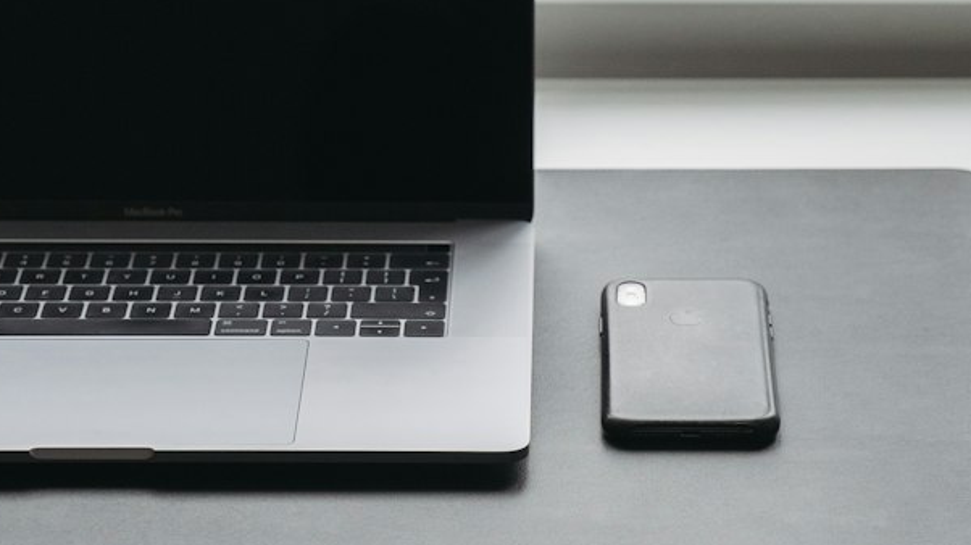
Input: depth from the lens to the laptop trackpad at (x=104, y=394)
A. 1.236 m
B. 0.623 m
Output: A
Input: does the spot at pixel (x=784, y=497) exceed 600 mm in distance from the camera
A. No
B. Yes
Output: B
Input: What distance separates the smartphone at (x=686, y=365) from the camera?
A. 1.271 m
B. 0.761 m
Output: A
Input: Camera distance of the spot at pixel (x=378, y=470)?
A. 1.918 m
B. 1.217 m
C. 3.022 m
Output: B
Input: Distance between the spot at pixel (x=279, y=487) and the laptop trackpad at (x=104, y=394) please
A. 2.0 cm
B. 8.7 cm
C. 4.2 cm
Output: B
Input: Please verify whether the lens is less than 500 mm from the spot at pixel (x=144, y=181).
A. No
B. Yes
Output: A
